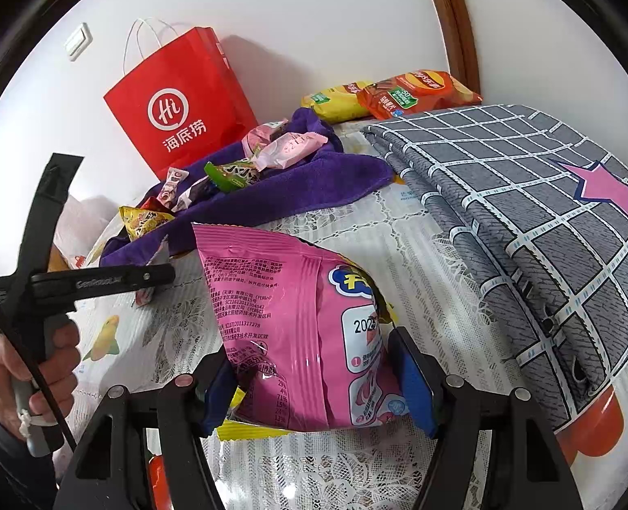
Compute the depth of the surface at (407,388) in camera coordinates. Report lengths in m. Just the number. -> 0.080
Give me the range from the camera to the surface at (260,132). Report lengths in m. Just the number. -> 0.297
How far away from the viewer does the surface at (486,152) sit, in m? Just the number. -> 0.164
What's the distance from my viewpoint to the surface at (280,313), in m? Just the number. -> 0.088
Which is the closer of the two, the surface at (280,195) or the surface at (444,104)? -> surface at (280,195)
